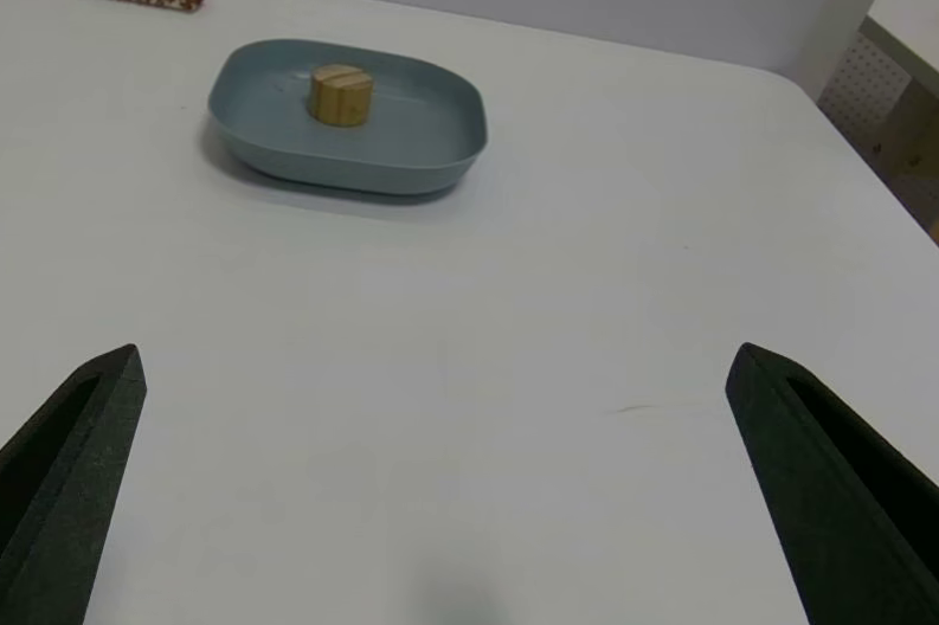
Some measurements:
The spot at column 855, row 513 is 12.2 cm above the tabletop.
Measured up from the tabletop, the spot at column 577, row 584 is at 0.0 cm.
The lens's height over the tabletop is 18.2 cm.
